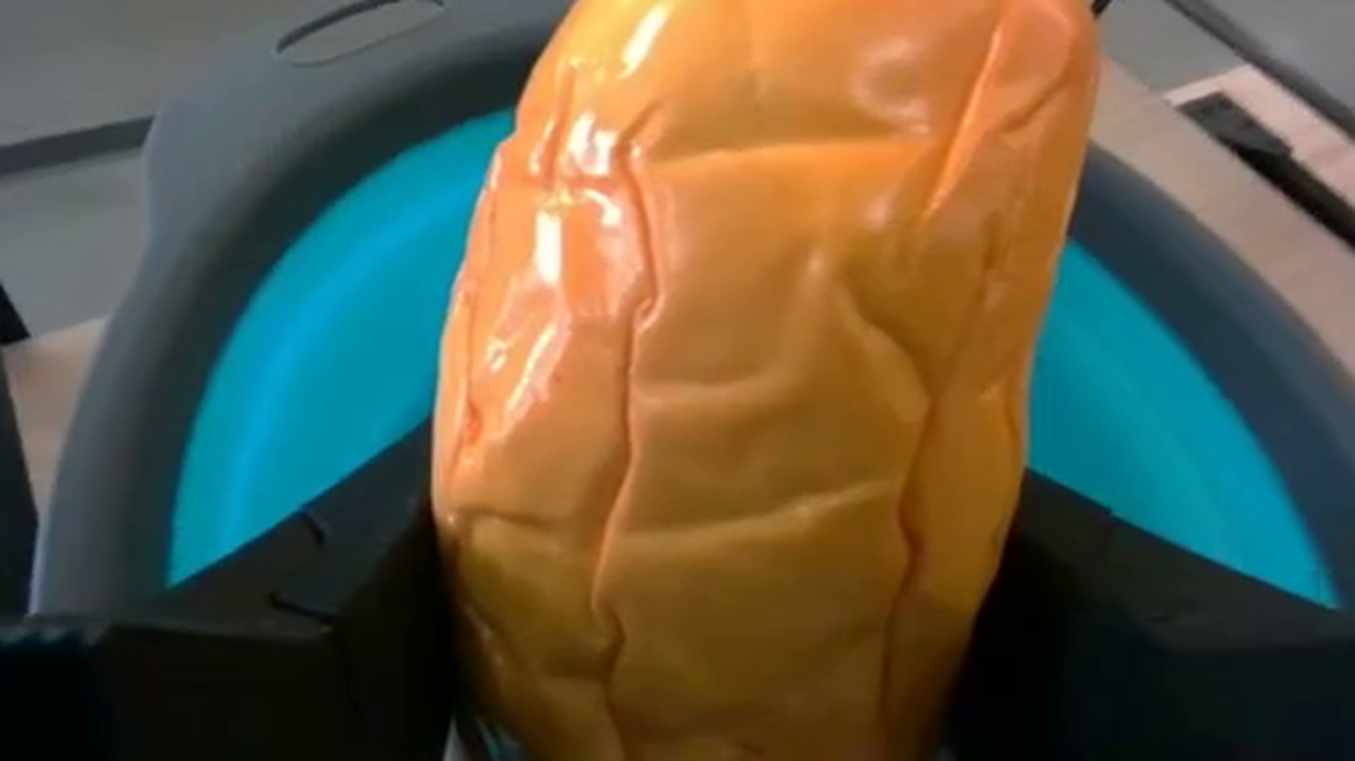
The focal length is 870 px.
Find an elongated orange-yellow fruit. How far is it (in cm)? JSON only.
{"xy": [780, 196], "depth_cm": 6.2}
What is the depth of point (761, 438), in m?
0.064
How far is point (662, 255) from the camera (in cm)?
6.4
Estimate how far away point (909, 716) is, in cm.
7.3
